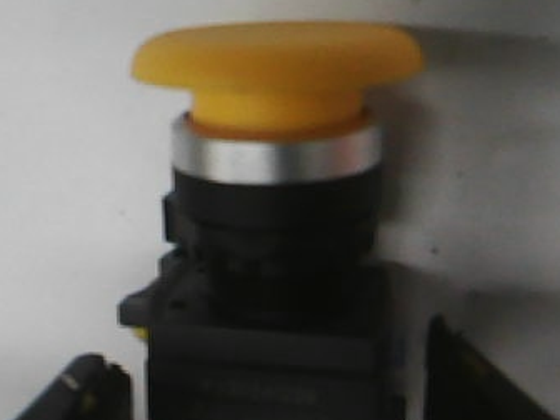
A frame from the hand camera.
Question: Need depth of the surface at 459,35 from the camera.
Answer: From the viewpoint of this photo, the surface at 459,35 is 12.2 centimetres away.

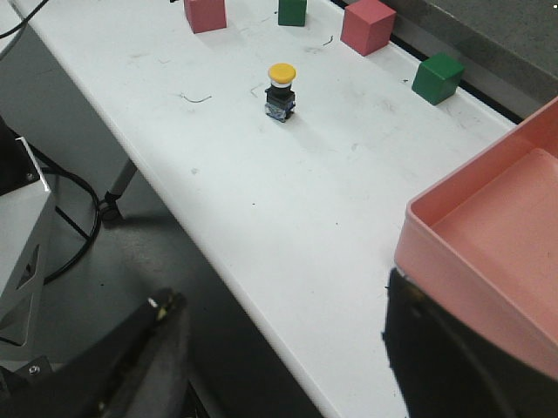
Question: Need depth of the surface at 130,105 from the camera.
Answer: From the viewpoint of this photo, the surface at 130,105 is 63.6 centimetres away.

